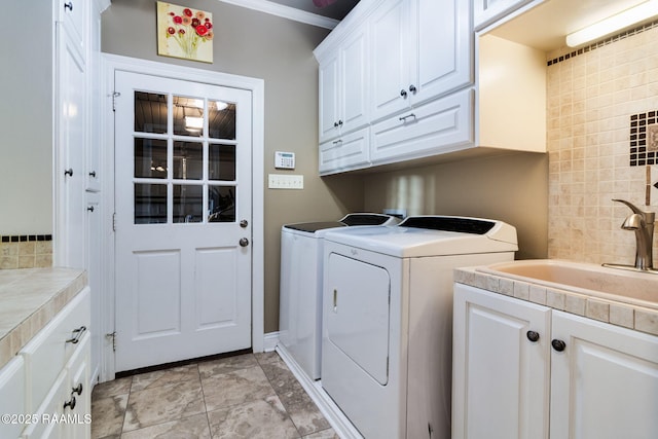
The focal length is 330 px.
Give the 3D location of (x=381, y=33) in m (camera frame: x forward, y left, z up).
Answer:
(1.83, -0.30, 1.05)

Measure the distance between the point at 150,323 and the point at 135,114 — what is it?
1407 mm

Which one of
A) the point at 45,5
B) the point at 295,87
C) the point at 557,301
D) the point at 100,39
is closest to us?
the point at 557,301

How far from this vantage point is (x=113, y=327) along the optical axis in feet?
6.95

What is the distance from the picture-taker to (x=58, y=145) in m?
1.29

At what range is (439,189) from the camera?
2.05 metres

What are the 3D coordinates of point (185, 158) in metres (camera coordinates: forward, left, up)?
(2.30, 1.01, 0.43)

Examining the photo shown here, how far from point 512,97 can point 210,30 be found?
6.70 ft

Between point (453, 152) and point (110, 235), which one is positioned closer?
point (453, 152)

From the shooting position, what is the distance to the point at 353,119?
2.15 metres

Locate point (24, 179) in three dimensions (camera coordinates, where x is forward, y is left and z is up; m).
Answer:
(1.23, 1.15, 0.15)

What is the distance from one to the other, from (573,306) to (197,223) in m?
2.17

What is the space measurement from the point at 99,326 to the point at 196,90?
1.67 meters

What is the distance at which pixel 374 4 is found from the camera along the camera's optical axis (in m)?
1.86

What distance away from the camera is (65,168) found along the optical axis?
1.37 meters

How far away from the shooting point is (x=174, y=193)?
7.45ft

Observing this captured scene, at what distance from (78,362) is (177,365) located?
142cm

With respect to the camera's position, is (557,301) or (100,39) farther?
(100,39)

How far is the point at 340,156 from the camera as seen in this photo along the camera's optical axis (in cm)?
234

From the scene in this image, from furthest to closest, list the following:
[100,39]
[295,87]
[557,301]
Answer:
[295,87] → [100,39] → [557,301]

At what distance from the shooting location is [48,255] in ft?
4.12

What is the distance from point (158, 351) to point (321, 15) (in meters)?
2.81

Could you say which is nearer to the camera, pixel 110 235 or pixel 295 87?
pixel 110 235
